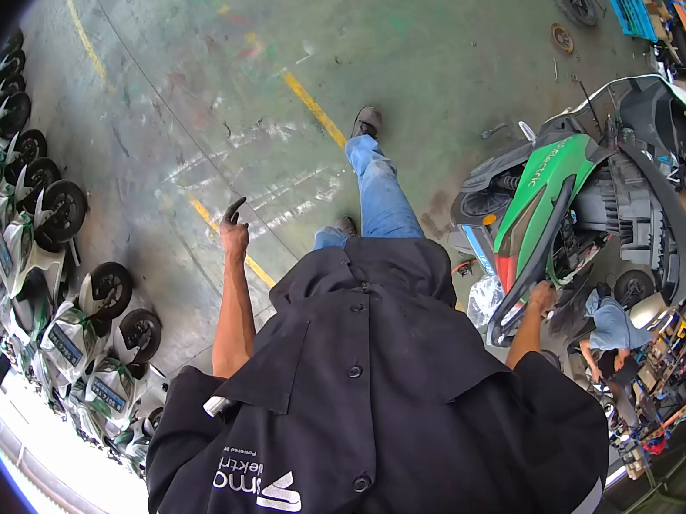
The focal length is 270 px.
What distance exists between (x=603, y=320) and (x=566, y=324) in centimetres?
34.9

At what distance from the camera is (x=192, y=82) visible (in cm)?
102.8

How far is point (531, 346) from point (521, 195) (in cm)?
49.5

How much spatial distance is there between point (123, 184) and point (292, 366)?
1.783m

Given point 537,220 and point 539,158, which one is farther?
point 539,158

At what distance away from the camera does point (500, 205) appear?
3.235 feet

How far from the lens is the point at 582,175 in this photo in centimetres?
54.4

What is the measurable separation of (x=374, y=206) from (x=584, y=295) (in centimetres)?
187.6

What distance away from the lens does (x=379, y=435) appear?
0.538 feet

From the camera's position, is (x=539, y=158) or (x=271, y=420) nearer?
(x=271, y=420)

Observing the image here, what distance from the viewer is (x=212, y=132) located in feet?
3.824

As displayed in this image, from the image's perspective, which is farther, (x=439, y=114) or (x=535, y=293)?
(x=439, y=114)

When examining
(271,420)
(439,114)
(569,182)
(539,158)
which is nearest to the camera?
(271,420)

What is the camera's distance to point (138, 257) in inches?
58.85

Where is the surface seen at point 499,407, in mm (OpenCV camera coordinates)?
(126, 126, 168)

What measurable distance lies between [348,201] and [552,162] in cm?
96.4

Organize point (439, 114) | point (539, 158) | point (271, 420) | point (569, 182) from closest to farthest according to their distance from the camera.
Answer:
point (271, 420) → point (569, 182) → point (539, 158) → point (439, 114)

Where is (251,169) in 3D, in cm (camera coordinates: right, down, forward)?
(-47.0, -44.3, 126.3)

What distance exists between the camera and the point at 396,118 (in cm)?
117.4

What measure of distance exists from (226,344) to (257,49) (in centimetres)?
130.1

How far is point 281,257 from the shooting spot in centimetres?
147.8

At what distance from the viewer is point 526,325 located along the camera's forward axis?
0.469 m

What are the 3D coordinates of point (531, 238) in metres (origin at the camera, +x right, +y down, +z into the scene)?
(0.508, -0.050, 0.596)
